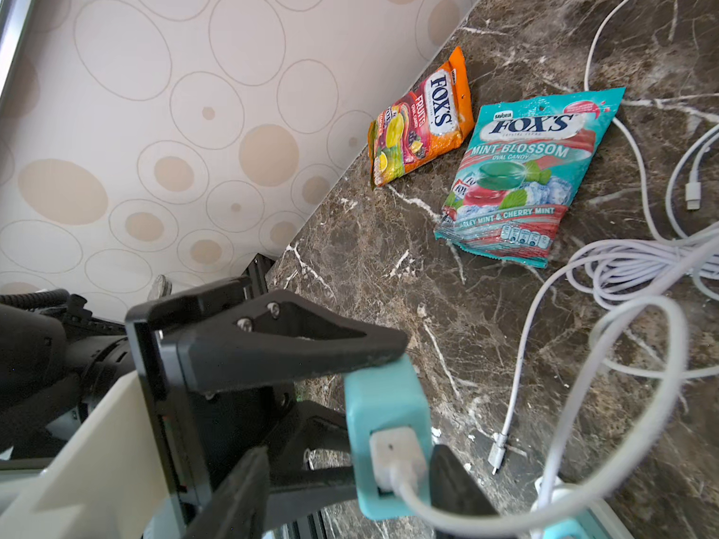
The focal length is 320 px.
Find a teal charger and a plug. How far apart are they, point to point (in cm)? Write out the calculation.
Teal charger: at (384, 394), depth ≈ 10.0 cm
Plug: at (397, 455), depth ≈ 8.9 cm
Difference in the image plane ≈ 1.3 cm
Depth difference = 10.0 - 8.9 = 1.1 cm
Total distance = sqrt(difference in the image plane^2 + depth difference^2) = sqrt(1.3^2 + 1.1^2) = 1.7 cm
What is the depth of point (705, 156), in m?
0.238
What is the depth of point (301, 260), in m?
0.565
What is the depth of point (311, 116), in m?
0.540
